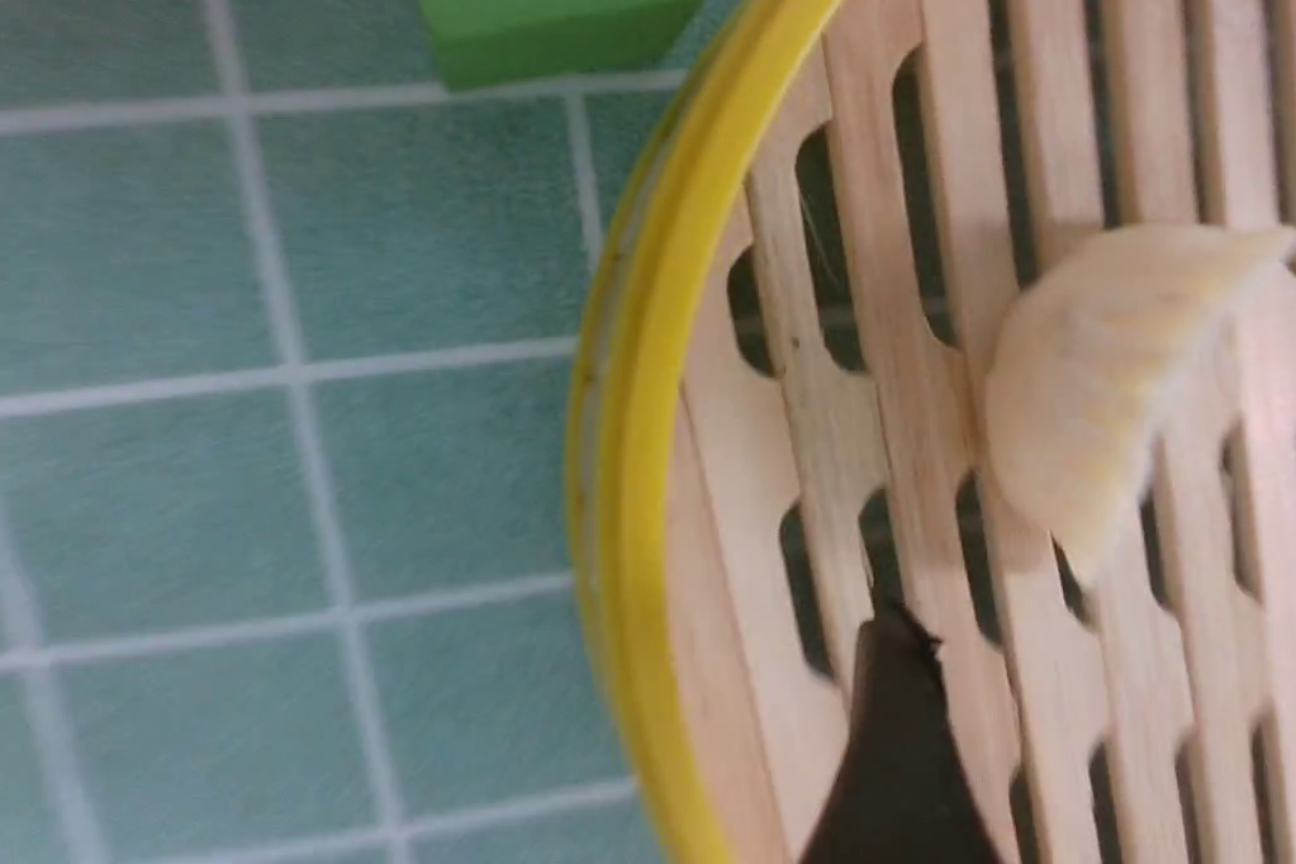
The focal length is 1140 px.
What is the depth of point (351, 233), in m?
0.164
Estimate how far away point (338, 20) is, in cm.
15.8
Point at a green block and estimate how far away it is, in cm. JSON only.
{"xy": [535, 13], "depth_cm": 13.2}
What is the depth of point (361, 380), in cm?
16.8
